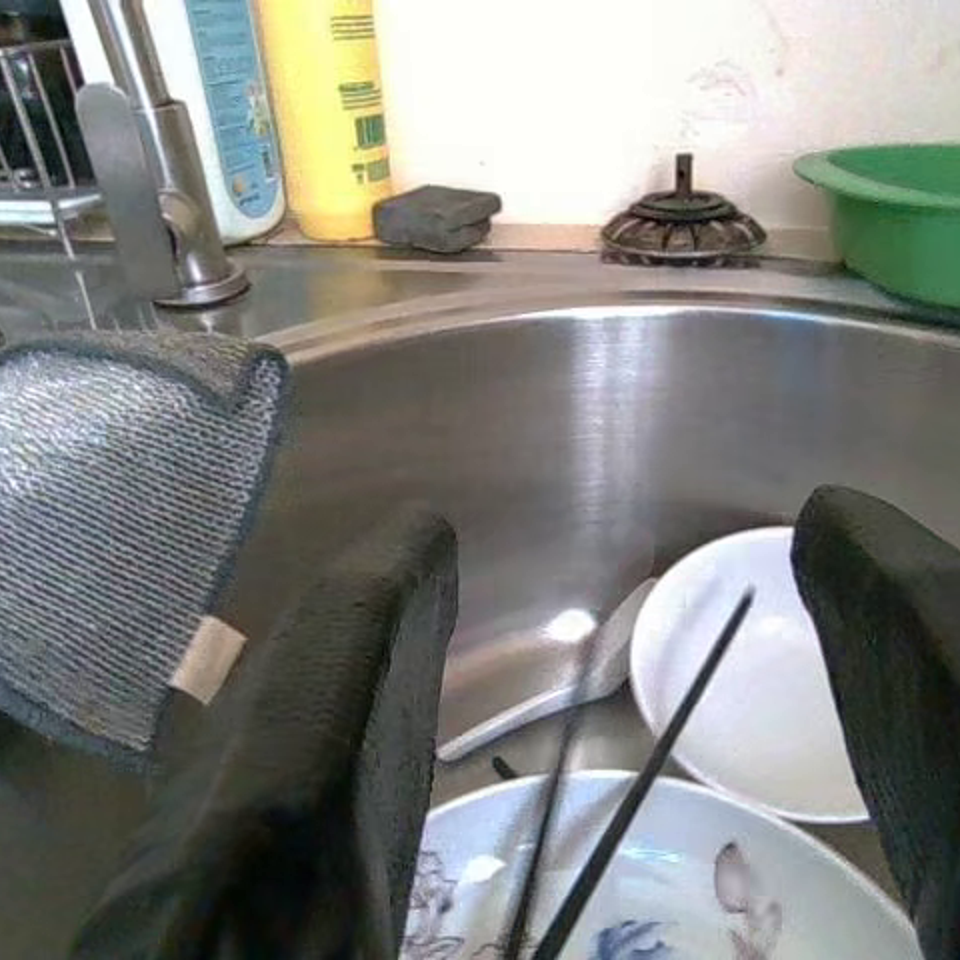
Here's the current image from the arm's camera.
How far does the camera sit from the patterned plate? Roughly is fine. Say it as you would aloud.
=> Twenty-seven centimetres.
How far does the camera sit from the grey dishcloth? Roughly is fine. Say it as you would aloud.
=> Twenty-two centimetres.
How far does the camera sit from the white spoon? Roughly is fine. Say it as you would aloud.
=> Thirty-eight centimetres.
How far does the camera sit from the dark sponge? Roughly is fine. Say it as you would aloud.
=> Thirty-eight centimetres.
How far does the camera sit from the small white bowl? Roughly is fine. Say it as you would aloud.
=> Thirty-two centimetres.
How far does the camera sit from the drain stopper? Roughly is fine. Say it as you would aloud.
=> Thirty-seven centimetres.
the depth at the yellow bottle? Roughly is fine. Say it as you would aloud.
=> Thirty-six centimetres.
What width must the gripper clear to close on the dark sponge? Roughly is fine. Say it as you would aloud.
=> Six centimetres.
